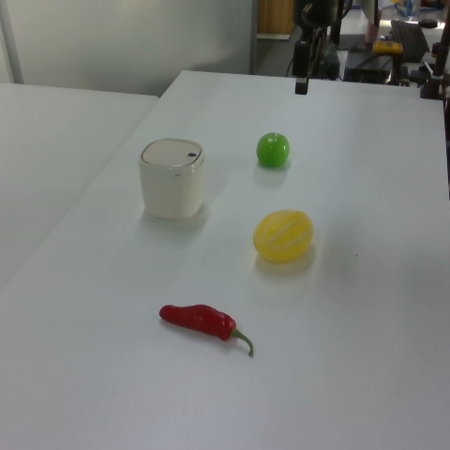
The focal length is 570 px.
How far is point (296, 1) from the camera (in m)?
0.963
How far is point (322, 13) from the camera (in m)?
0.951
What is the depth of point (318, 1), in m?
0.943
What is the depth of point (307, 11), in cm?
95.5
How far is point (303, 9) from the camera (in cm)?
95.8
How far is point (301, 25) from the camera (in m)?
0.975
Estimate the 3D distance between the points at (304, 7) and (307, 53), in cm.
7.6
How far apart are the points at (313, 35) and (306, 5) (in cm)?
5.2
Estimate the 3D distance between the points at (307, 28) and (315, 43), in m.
0.038
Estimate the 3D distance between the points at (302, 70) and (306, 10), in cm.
9.8
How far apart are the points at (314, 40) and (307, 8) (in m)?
0.058
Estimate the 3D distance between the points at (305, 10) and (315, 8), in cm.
1.7
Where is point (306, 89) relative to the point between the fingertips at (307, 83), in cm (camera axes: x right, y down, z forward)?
-1.2, 2.0, -3.9
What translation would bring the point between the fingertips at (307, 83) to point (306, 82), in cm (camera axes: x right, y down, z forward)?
-1.4, 1.0, -4.7
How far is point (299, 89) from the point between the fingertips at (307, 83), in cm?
5.0
